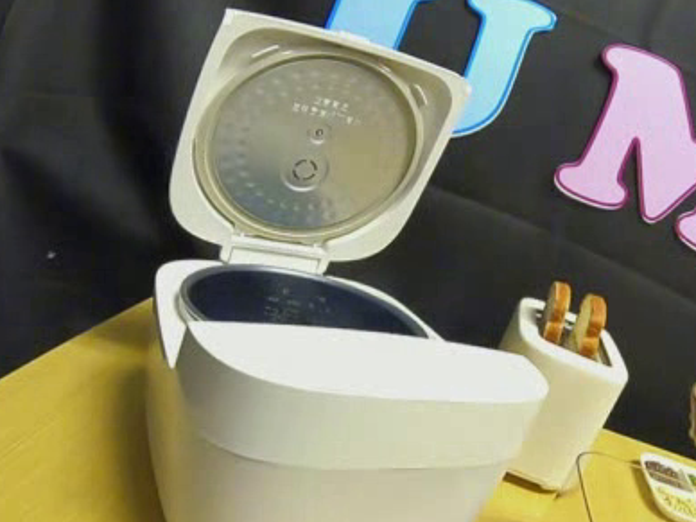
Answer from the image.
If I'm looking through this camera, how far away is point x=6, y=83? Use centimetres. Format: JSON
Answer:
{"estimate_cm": 76.2}
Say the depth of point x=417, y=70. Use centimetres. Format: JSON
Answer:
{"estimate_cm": 50.1}
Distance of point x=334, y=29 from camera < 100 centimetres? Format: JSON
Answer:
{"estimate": true}
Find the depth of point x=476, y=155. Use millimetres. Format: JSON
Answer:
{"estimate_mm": 798}
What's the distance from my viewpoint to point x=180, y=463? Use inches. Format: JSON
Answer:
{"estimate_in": 11.0}
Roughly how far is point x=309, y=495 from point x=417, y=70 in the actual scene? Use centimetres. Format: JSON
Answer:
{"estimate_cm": 41.7}
